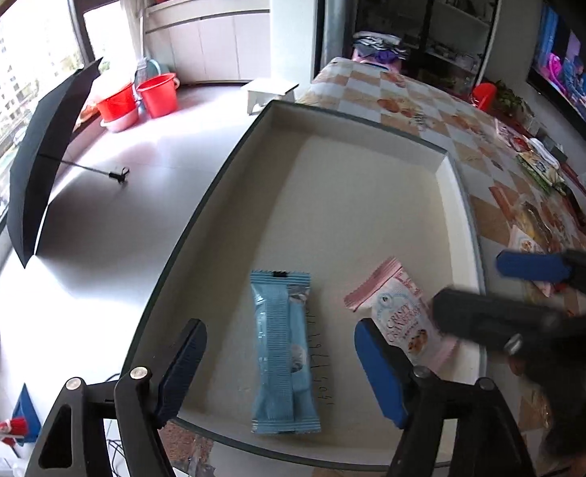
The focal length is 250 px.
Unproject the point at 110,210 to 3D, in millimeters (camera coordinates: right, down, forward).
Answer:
(-881, -153, 954)

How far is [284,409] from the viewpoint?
109 millimetres

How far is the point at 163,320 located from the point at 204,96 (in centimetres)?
194.6

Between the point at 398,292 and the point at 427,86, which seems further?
the point at 427,86

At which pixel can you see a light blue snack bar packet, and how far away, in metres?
[282, 362], 0.120 metres

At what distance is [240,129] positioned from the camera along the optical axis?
130.6cm

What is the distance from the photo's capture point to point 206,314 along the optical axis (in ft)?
0.48

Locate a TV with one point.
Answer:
(568, 68)

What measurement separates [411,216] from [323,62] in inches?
57.38

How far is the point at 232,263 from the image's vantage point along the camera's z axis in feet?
0.56

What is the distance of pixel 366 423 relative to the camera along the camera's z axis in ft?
0.38

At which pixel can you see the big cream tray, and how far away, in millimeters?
[367, 185], 225 millimeters

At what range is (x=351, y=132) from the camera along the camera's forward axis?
0.826 ft

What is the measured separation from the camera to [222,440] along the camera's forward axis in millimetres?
85

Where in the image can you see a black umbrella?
(45, 157)

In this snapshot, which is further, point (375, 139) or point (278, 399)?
point (375, 139)

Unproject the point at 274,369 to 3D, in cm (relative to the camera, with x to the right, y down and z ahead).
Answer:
(-0.9, 7.0, 11.8)

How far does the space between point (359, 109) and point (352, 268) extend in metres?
0.27

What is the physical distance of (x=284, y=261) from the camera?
0.568ft

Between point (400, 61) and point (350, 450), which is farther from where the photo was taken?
point (400, 61)
